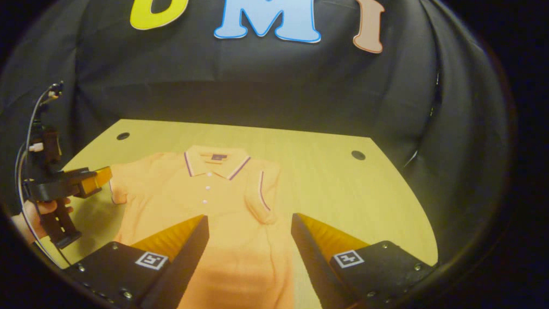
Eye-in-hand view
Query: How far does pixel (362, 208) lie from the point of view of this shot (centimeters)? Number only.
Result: 34.1
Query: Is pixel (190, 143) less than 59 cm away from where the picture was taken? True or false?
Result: True.
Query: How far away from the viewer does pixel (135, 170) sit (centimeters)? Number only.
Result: 32.1
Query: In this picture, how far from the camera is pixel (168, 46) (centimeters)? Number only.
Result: 39.7
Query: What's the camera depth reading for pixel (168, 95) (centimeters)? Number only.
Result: 49.7
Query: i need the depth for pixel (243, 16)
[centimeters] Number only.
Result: 37.5
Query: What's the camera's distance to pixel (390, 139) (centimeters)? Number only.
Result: 67.7
